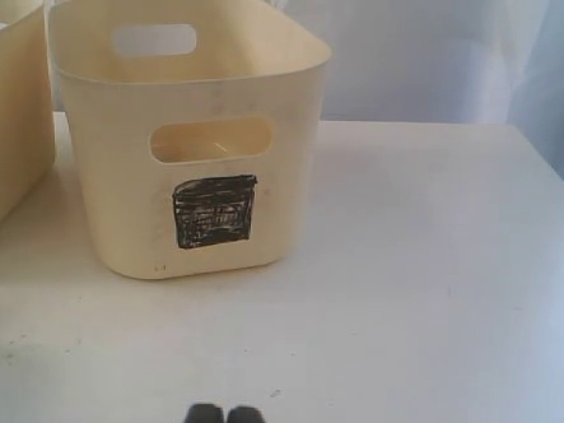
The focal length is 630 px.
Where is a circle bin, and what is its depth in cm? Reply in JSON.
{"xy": [194, 136], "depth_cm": 62.9}
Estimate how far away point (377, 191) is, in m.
0.56
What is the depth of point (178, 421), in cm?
34.7
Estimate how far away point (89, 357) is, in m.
0.39
